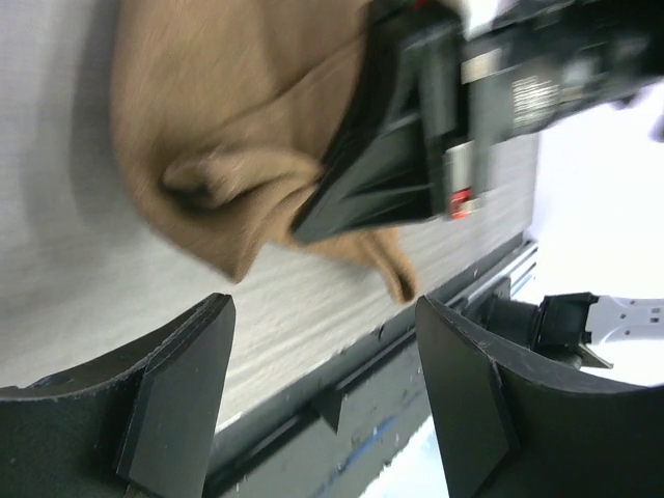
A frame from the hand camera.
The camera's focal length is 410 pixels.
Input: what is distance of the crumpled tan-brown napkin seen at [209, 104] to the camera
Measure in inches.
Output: ~6.8in
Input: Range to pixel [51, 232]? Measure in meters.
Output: ~0.145m
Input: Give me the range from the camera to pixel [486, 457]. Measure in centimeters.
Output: ~8.3cm
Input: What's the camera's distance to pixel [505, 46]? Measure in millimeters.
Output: ~173mm
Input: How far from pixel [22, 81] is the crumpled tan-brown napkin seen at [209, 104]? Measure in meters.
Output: ~0.065m
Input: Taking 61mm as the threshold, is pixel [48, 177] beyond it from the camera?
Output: yep
